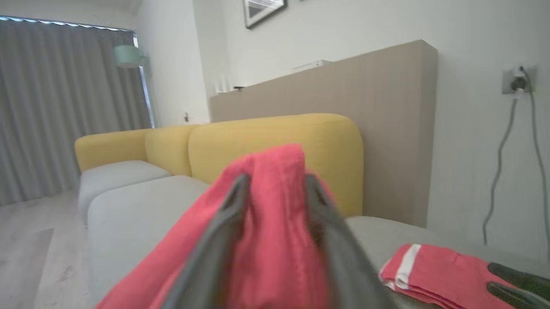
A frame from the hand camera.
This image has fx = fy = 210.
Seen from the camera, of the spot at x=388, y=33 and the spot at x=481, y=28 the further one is the spot at x=388, y=33.
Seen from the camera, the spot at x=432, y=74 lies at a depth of 0.760 metres.
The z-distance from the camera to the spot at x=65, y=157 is 2.515 metres.
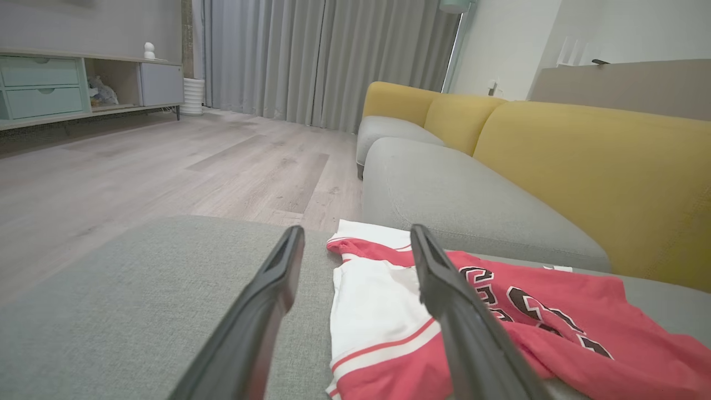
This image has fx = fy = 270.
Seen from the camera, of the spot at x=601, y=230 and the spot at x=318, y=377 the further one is the spot at x=601, y=230.
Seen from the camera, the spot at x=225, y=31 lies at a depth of 3.118 metres.
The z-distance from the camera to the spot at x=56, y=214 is 0.907 metres.
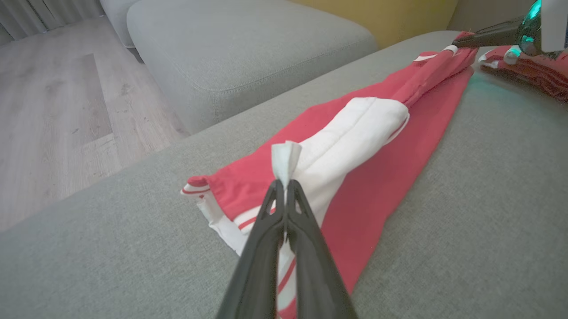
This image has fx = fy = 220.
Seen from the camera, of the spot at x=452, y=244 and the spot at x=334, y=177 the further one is the spot at x=452, y=244.
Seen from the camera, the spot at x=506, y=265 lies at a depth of 0.159 metres.
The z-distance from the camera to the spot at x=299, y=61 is 0.506 metres.
